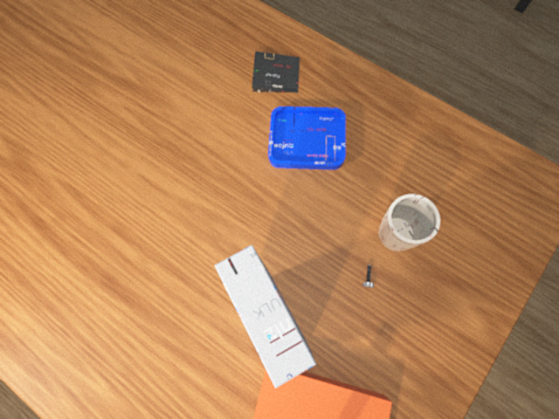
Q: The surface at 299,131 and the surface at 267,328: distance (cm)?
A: 30 cm
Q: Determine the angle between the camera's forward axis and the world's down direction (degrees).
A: 17°
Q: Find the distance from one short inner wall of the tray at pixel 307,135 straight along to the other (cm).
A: 8 cm
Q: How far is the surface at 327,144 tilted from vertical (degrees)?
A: 90°
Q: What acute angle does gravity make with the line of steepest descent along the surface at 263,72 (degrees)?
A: 80°
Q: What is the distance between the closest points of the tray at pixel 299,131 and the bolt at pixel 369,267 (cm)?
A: 12 cm
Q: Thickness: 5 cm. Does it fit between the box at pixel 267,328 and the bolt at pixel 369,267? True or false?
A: true
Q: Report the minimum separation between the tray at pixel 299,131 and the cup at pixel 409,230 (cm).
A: 8 cm
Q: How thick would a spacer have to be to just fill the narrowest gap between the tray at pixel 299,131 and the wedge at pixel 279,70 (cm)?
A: 3 cm
